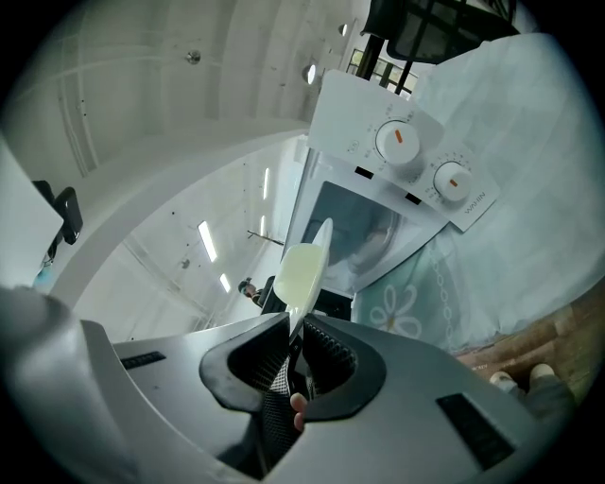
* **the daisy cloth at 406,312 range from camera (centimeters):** 20.9
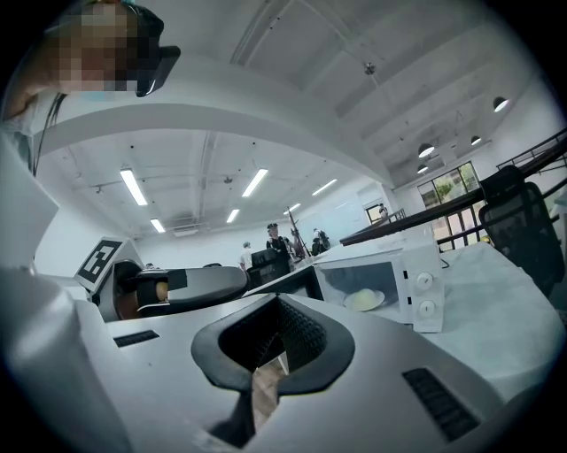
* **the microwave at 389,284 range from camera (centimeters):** 47.0
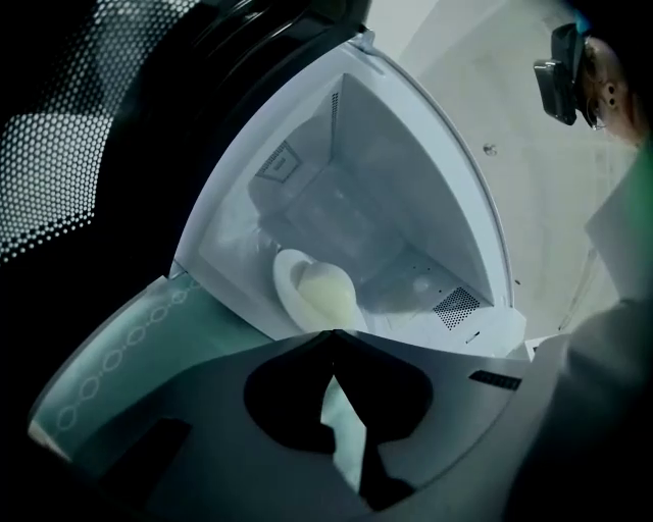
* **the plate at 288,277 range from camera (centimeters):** 15.6
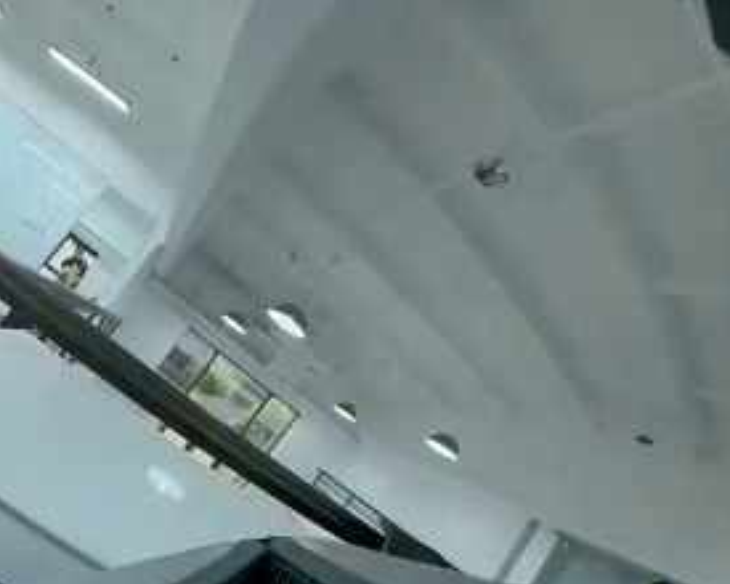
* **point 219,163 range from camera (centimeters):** 230.5
